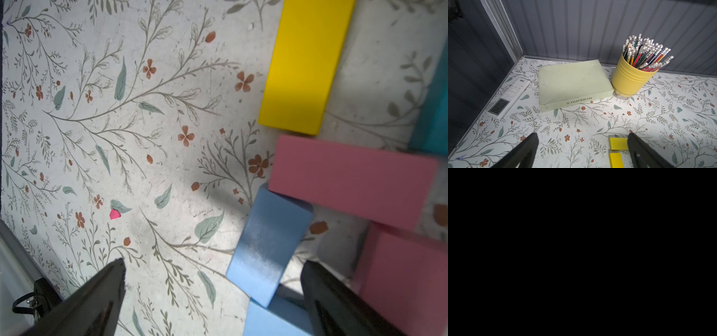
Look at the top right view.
Operator: Left of the end effector or right of it, where's the white remote located at (510, 96)?
Robot: From what I can see, left.
Operator: Left of the end effector or right of it, where's the yellow pencil cup located at (631, 78)?
Robot: From what I can see, right.
Operator: Left of the end effector or right of it, where's the pale green book located at (571, 81)?
Robot: From what I can see, left.
Operator: how far do I still have to push forward to be even with the yellow pencil cup located at (631, 78)
Round it.
Robot: Approximately 20 cm.
